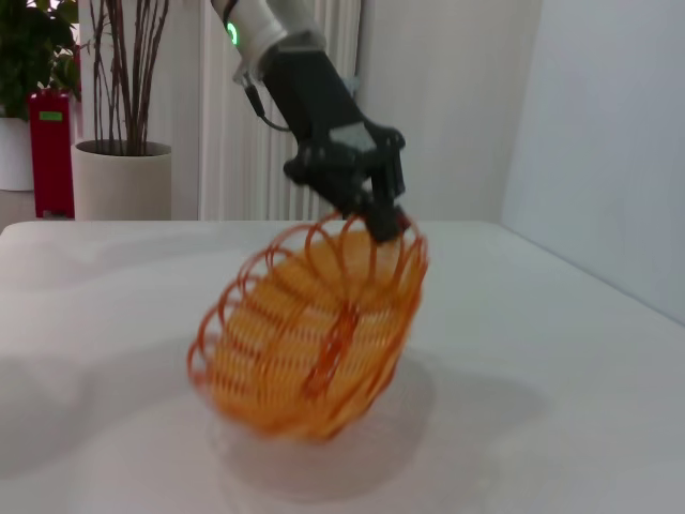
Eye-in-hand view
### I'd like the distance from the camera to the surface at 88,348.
0.460 m.

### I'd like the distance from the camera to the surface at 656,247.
0.625 m.

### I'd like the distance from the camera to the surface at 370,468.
0.359 m.

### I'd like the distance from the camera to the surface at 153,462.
0.348 m.

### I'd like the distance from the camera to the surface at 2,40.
2.784 m.

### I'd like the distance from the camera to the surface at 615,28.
0.680 m.

